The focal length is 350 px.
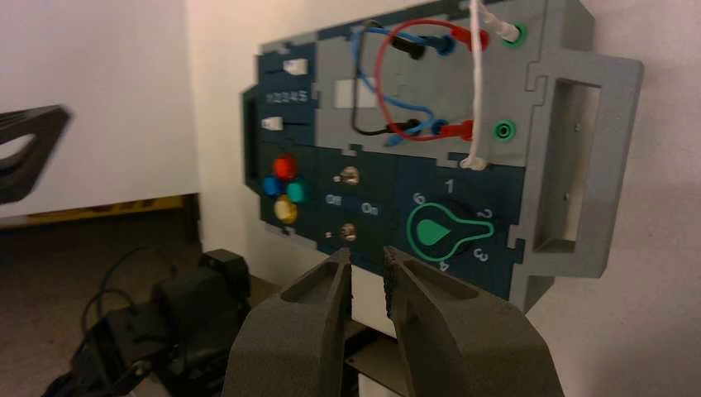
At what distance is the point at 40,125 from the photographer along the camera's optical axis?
0.880 ft

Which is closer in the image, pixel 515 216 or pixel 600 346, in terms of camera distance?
pixel 515 216

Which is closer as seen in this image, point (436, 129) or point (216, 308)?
point (436, 129)

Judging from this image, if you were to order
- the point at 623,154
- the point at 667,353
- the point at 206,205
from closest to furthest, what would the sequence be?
the point at 623,154 < the point at 667,353 < the point at 206,205

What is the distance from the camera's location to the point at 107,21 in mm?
624

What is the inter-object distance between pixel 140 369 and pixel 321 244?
0.860ft

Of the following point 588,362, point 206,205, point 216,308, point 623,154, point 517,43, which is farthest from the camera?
point 206,205

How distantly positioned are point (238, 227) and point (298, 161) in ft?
1.16

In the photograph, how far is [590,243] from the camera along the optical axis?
0.19 meters

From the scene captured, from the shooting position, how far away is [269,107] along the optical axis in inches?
15.51

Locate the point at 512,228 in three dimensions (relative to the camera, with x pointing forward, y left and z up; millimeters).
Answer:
(219, -104, -18)

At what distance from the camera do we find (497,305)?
84 millimetres

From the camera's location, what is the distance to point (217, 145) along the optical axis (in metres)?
0.69

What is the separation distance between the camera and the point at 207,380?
1.462 feet

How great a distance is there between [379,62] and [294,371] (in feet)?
0.85

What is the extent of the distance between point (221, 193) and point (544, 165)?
621 mm

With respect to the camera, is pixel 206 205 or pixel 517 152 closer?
pixel 517 152

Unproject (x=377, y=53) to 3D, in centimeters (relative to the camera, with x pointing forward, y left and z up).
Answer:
(28.0, -2.6, 11.7)

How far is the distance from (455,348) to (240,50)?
2.011 ft

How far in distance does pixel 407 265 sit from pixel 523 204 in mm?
134

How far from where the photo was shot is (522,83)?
0.21m

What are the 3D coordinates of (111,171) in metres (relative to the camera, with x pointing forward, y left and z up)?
(0.658, 0.441, 0.053)

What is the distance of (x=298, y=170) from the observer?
1.229ft
